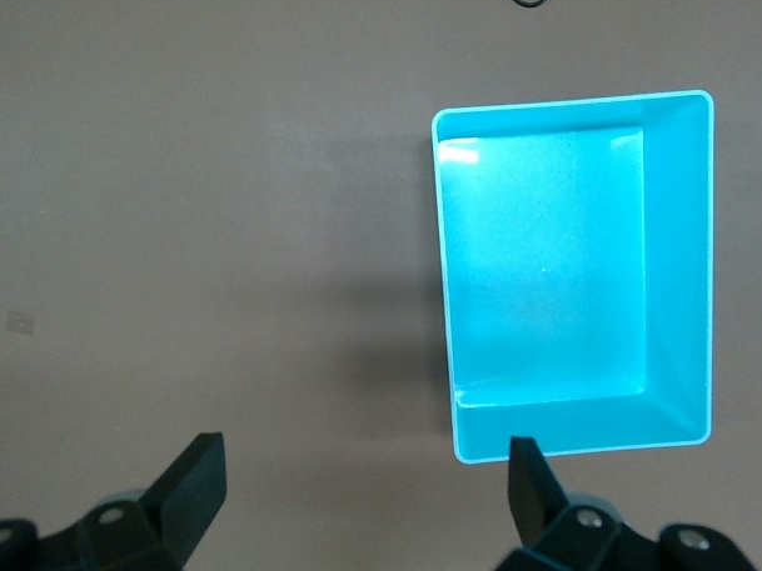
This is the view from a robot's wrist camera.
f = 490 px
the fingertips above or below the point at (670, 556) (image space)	above
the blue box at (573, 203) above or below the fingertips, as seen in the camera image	above
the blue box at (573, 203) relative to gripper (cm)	right 19.7, up 9.3, forward 36.6
